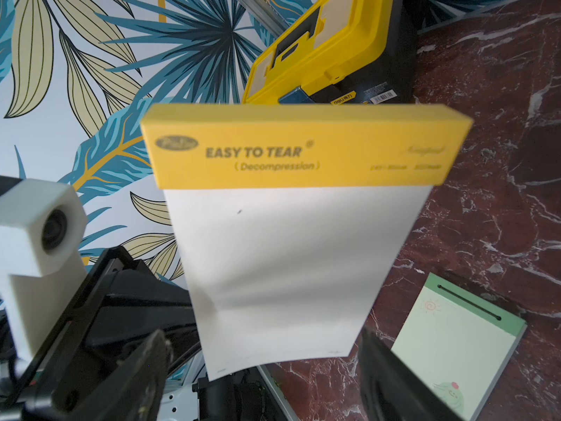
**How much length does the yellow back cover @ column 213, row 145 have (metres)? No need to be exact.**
It comes to about 0.09 metres.

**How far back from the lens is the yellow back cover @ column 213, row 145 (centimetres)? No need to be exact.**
About 6 centimetres.

